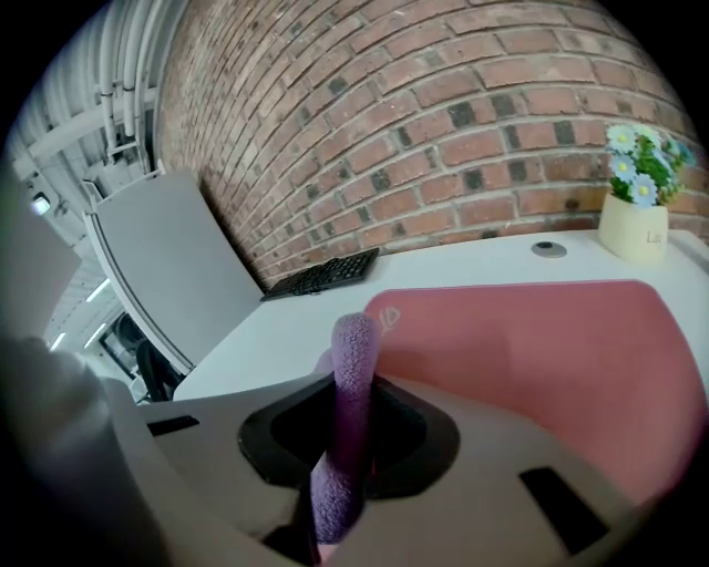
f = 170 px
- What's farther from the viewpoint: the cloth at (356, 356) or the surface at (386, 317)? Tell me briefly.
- Probably the surface at (386, 317).
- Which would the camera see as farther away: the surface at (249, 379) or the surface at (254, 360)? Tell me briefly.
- The surface at (254, 360) is further away.
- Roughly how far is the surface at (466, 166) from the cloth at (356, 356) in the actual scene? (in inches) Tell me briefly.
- approx 13.8 in
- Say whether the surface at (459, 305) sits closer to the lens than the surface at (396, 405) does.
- No.
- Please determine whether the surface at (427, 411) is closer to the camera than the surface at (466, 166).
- Yes.
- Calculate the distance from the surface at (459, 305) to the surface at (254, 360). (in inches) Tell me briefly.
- Best guess: 13.6 in.
